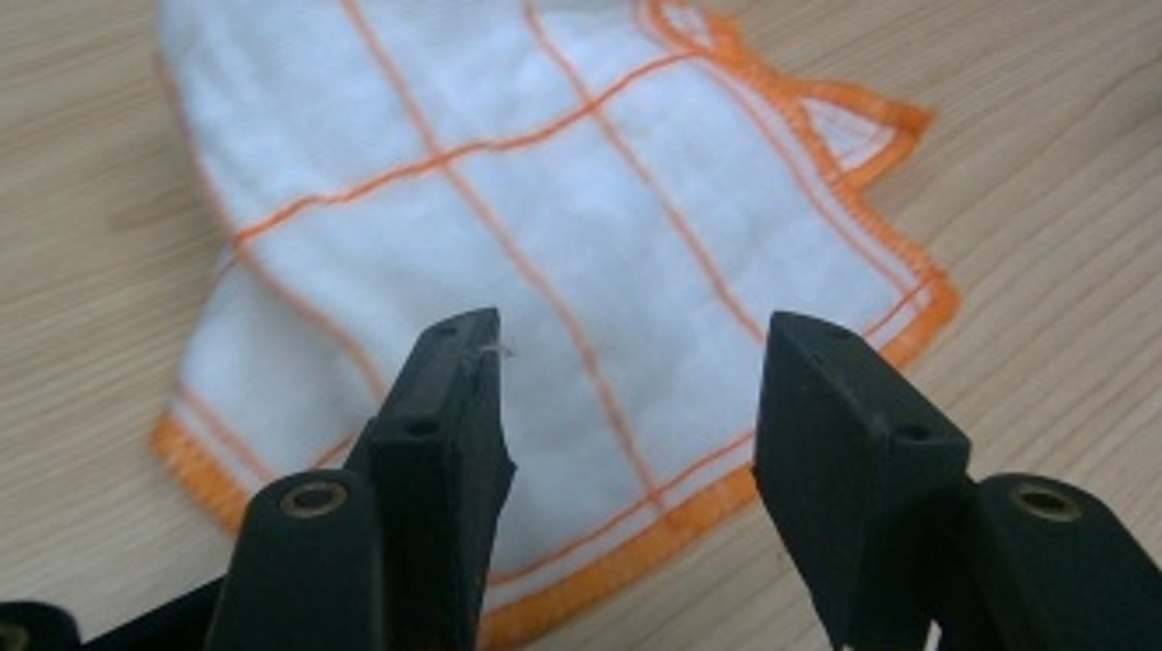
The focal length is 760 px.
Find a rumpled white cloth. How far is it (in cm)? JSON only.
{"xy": [523, 190], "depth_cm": 16.1}
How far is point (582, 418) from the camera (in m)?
0.151
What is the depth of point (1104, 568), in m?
0.061
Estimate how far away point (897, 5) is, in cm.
25.0
